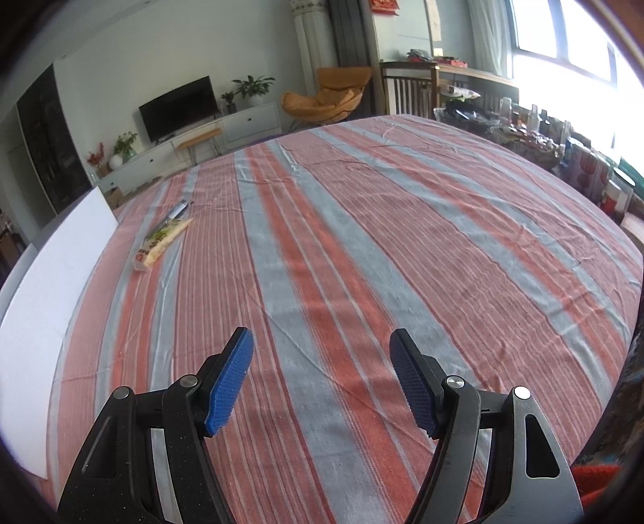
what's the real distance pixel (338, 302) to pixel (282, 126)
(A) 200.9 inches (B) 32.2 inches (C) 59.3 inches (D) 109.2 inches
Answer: D
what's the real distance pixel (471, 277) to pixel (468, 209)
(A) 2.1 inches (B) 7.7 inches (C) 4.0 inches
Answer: C
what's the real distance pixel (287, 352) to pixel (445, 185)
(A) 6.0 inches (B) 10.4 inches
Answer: B
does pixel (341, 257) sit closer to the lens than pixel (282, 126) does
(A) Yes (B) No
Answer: A
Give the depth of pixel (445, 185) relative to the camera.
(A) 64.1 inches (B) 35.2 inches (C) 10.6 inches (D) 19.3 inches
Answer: C
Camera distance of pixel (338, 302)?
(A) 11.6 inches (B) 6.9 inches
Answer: B
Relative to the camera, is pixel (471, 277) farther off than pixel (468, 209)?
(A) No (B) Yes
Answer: A
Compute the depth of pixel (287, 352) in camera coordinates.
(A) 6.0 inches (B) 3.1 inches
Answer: A
